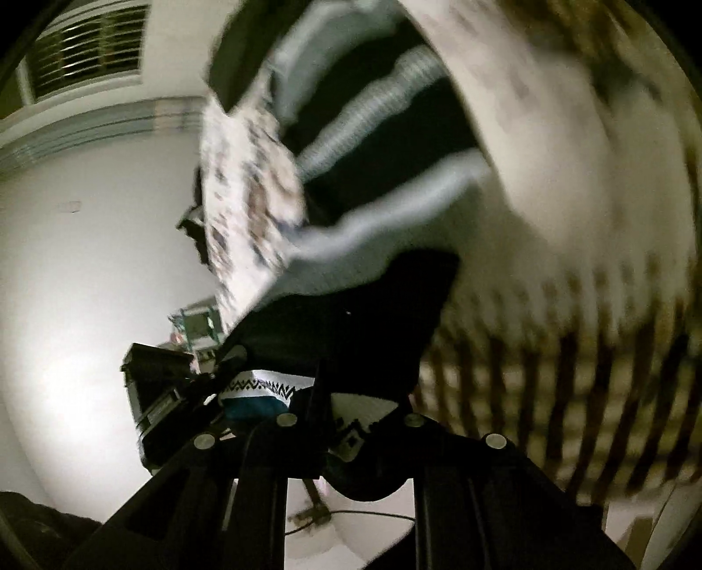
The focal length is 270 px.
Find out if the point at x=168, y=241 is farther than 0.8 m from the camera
yep
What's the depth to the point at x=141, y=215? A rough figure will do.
approx. 1.6 m
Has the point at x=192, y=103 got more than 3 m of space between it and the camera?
nope
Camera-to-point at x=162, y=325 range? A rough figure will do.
approx. 1.8 m
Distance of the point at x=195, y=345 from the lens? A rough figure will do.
approx. 1.6 m
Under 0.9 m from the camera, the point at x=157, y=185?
nope
